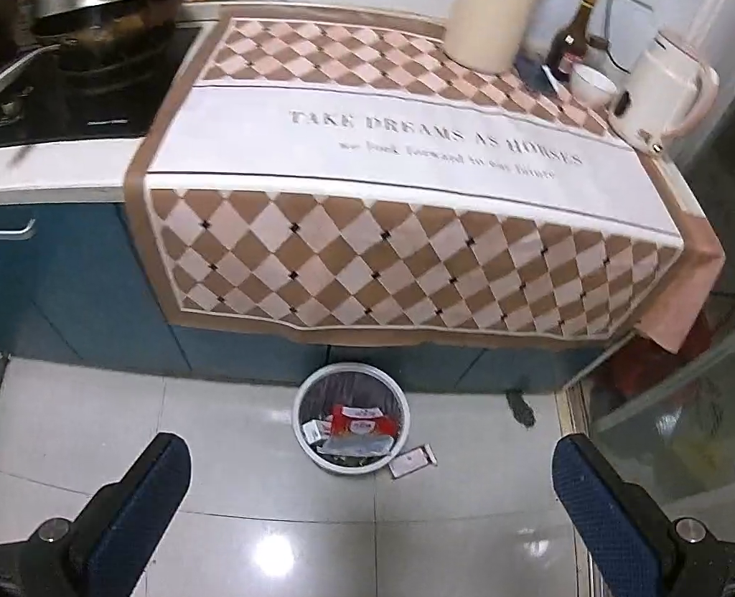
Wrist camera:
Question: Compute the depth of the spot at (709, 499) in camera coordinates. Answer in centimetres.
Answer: 67.3

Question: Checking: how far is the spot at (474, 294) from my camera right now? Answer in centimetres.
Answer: 69.7

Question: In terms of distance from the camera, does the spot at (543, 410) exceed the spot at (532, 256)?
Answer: Yes.

